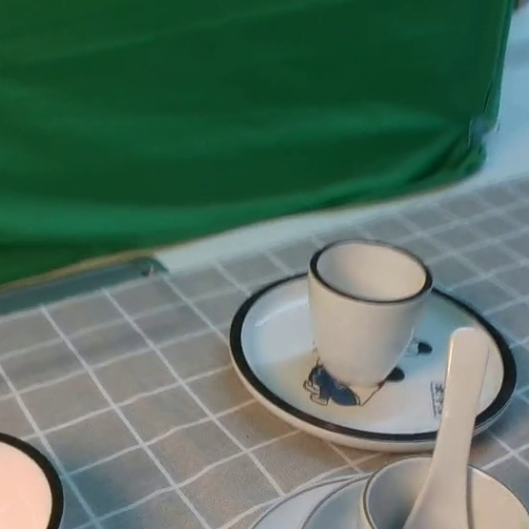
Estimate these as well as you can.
Along the camera's viewing axis, the plate at (384,419) is 0.537 m out.
Width-wise, the cup at (372,281) comes in at 0.068 m.
The estimated distance from the cup at (372,281) to the plate at (384,419) is 0.088 m.
